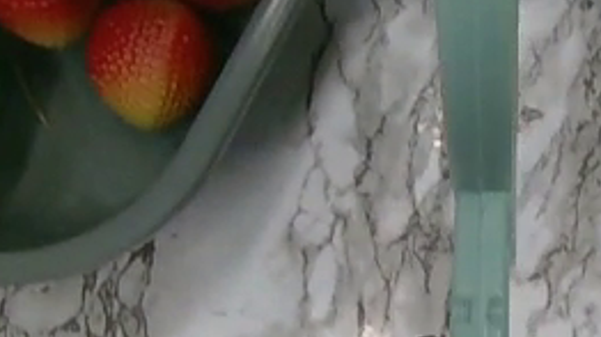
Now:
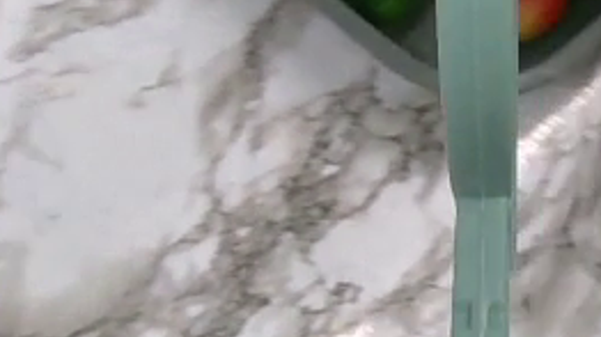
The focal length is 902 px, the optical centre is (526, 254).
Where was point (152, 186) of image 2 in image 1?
out of view
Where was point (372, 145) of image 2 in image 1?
out of view
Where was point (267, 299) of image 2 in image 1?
out of view
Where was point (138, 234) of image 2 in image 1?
out of view
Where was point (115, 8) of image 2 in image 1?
out of view
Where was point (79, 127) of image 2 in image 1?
out of view
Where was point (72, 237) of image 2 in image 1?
out of view
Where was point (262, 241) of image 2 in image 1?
out of view
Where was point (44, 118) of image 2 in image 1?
out of view
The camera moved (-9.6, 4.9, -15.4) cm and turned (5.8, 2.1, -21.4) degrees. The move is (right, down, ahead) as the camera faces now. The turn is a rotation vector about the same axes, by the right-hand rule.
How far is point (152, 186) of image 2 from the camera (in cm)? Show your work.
Match in image 1: out of view, so can't triangulate
Estimated depth ≈ 41.2 cm
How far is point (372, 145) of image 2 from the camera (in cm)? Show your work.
Match in image 1: out of view, so can't triangulate
Estimated depth ≈ 42.8 cm
